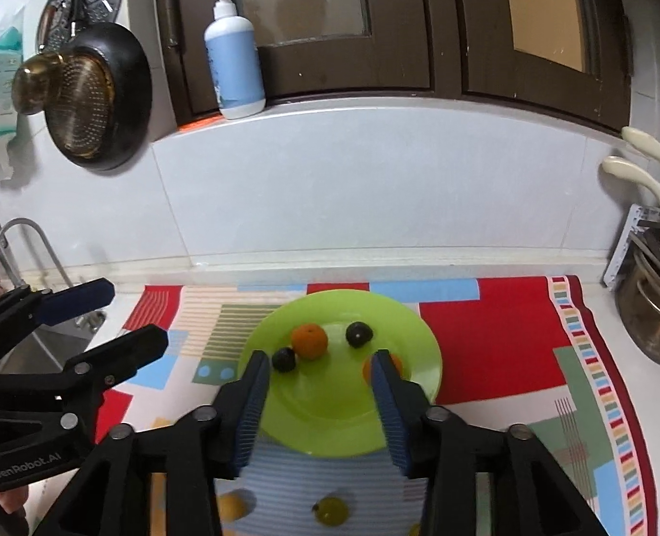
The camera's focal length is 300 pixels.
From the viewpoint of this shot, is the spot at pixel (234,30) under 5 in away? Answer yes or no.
no

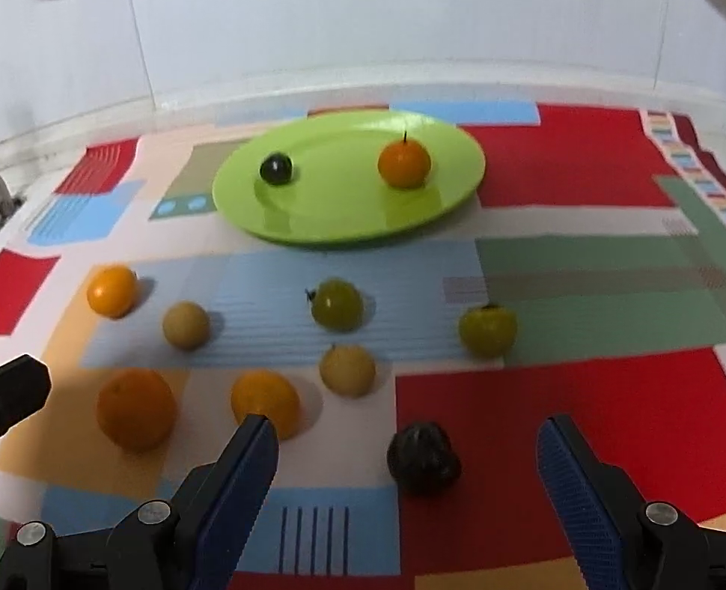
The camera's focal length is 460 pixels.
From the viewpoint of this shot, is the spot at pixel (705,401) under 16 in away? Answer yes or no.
yes

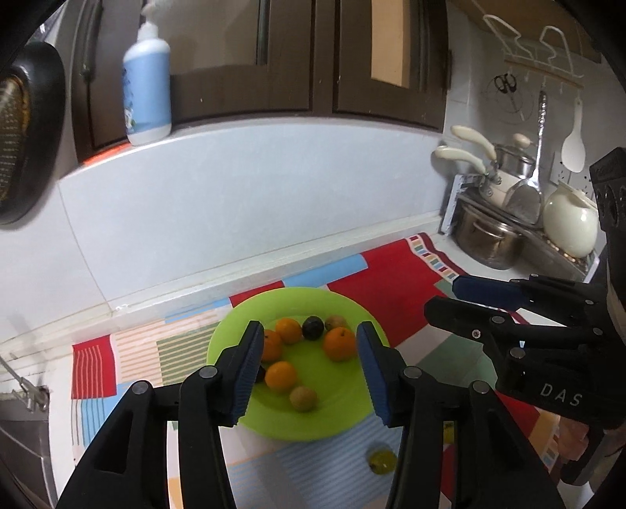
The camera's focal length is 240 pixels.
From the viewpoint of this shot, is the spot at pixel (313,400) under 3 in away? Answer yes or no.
no

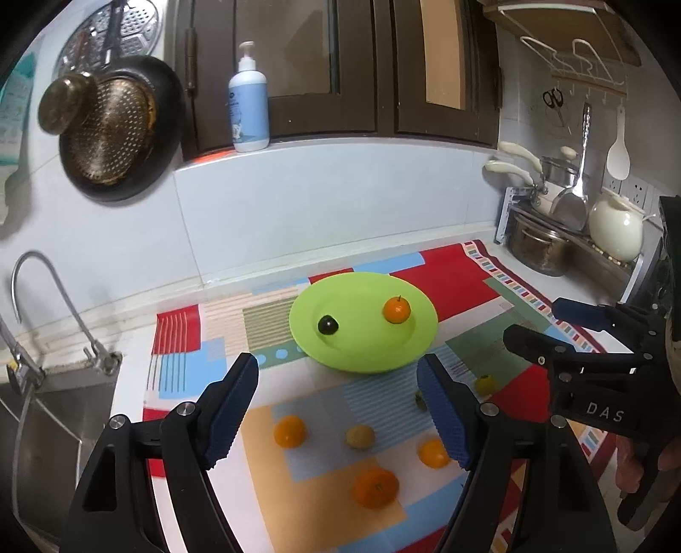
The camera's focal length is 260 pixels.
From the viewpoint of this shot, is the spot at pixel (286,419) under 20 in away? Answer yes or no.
yes

